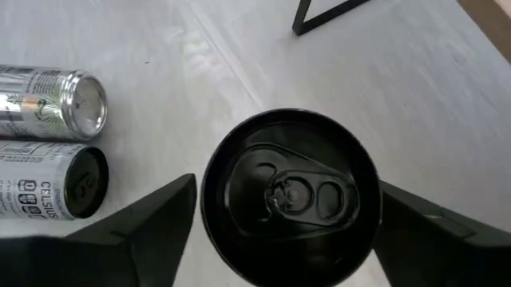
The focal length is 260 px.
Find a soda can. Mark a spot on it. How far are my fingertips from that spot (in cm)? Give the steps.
Where the fingertips would meet: pixel (280, 186), depth ~ 10.9 cm
Soda can: pixel (52, 98), depth ~ 18.0 cm
Ahead = object depth - fingertip depth = 18.0 - 10.9 = 7.1 cm
Right of the fingertips ~ -15.3 cm
Down from the fingertips ~ -4.9 cm
Straight-line distance = sqrt(ahead**2 + right**2 + down**2) = sqrt(7.1**2 + (-15.3)**2 + (-4.9)**2) = 17.6 cm
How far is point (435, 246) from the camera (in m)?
0.07
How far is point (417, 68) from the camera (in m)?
0.27
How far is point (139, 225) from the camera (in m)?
0.06
